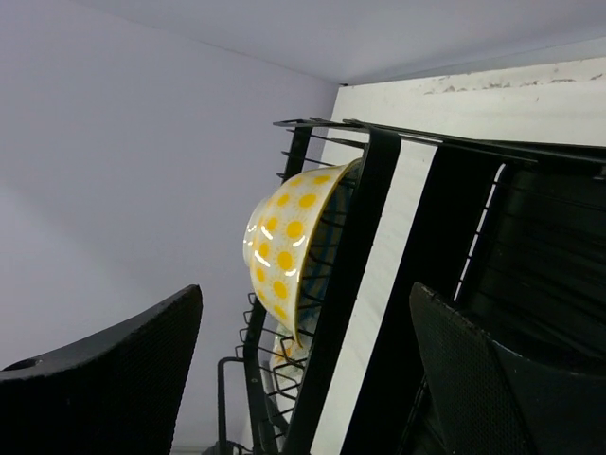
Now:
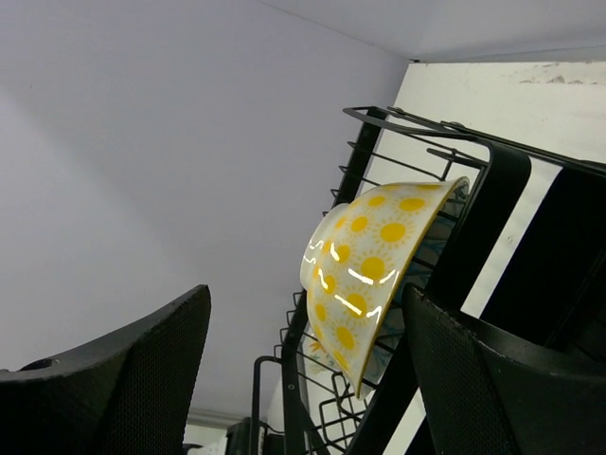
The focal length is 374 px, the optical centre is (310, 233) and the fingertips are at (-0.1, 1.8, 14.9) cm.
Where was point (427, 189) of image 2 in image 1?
[333, 169]
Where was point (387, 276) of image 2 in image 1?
[305, 232]
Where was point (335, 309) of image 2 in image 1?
[270, 267]
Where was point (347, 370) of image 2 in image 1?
[285, 318]
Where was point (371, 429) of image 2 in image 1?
[314, 375]
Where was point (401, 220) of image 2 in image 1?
[313, 191]
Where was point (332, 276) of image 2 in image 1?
[266, 242]
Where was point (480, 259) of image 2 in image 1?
[376, 215]
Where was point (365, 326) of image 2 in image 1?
[293, 275]
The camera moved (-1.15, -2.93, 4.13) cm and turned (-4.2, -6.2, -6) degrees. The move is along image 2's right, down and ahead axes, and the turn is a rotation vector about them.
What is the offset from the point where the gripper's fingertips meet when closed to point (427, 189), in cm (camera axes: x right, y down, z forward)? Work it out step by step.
Same point in image 1: (333, 169)
Lens distortion: small
Without the rotation = (333, 169) rotated by (4.2, 6.2, 6) degrees = (383, 144)
Disparity in y = 144 - 189 = -45 px
Pixels from centre = 144 - 233 = -89 px
Depth = (focal length · move down - pixels from centre · move ahead) / disparity = (374 · (-2.93) - (-89) · 4.13) / (-45) = (-1095.82 - (-367.57)) / (-45) = -728.25 / (-45) = 16.2 cm
Right of the camera = (x - centre x) · depth / focal length = (427 - 310) · 16.2 / 374 = 5.1 cm
Down from the camera = (y - centre y) · depth / focal length = (189 - 233) · 16.2 / 374 = -1.9 cm
From the fingertips = (right, down, depth) - fingertips = (5.1, -1.9, 16.2) - (-0.1, 1.8, 14.9) = (5.2, -3.7, 1.3) cm
Between the fingers? no
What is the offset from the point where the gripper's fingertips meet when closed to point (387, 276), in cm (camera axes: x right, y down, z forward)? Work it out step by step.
Same point in image 1: (305, 232)
Lens distortion: small
Without the rotation = (305, 232) rotated by (4.2, 6.2, 6) degrees = (347, 206)
Disparity in y = 206 - 276 = -70 px
Pixels from centre = 206 - 233 = -27 px
Depth = (focal length · move down - pixels from centre · move ahead) / disparity = (374 · (-2.93) - (-27) · 4.13) / (-70) = (-1095.82 - (-111.51)) / (-70) = -984.31 / (-70) = 14.1 cm
Right of the camera = (x - centre x) · depth / focal length = (387 - 310) · 14.1 / 374 = 2.9 cm
Down from the camera = (y - centre y) · depth / focal length = (276 - 233) · 14.1 / 374 = 1.6 cm
From the fingertips = (right, down, depth) - fingertips = (2.9, 1.6, 14.1) - (-0.1, 1.8, 14.9) = (3.0, -0.2, -0.8) cm
Between the fingers? maybe
